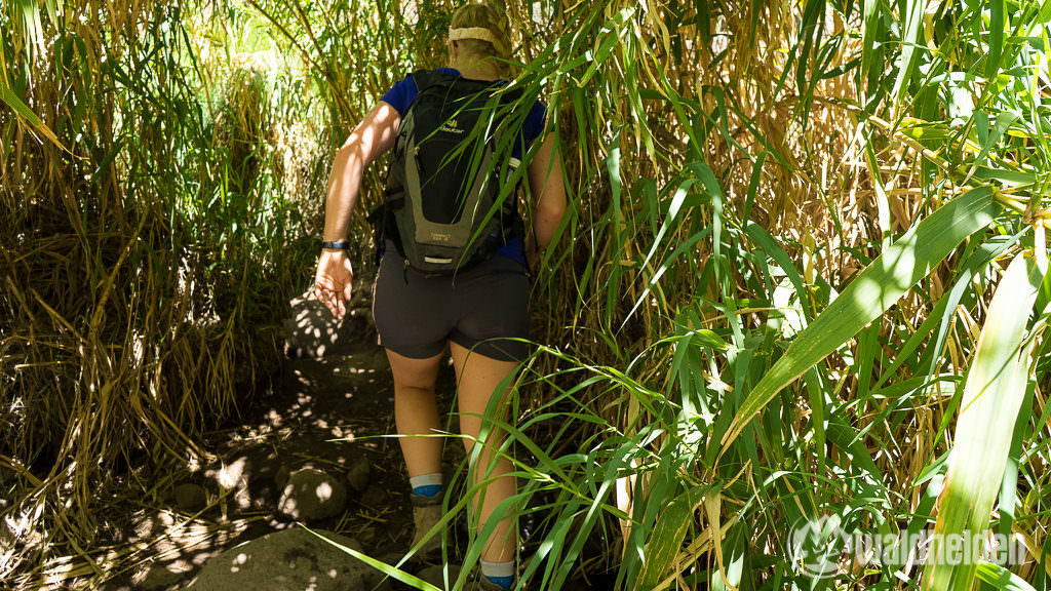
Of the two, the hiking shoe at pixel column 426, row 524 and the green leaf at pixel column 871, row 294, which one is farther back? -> the hiking shoe
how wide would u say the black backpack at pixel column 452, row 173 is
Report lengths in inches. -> 10.3 inches
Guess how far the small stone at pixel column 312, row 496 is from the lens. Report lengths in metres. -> 3.341 metres
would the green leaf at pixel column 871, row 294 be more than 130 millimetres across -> no
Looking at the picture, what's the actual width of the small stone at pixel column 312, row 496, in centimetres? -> 17.6 centimetres
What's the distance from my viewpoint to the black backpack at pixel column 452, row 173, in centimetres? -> 268.4 centimetres
